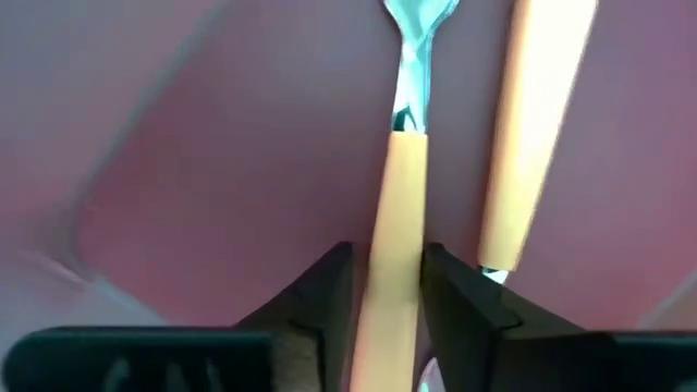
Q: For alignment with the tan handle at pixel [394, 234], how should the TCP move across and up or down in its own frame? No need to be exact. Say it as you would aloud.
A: right by zero centimetres and up by one centimetre
